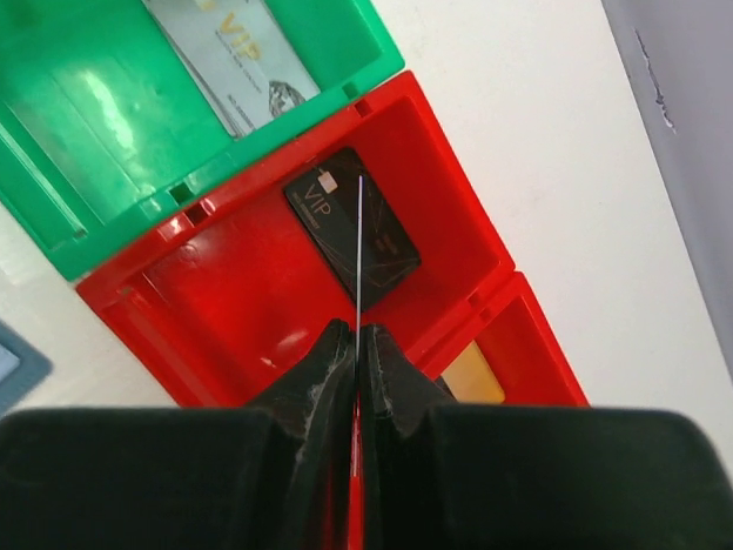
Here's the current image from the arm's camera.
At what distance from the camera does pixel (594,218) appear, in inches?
15.6

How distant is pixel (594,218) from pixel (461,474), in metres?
0.418

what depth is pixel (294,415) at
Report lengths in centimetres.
7.1

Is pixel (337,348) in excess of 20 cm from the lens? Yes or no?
No

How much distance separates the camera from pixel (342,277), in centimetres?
28.6

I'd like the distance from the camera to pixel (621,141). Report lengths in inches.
16.2

